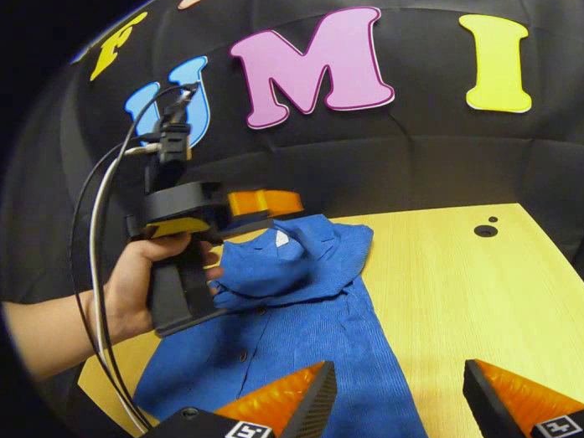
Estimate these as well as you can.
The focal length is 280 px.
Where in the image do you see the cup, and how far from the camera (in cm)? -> No cup visible.
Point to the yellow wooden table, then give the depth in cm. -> <488, 306>, 29.7 cm
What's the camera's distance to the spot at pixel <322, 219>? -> 71.1 cm.
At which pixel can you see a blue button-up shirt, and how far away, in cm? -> <308, 332>, 37.9 cm
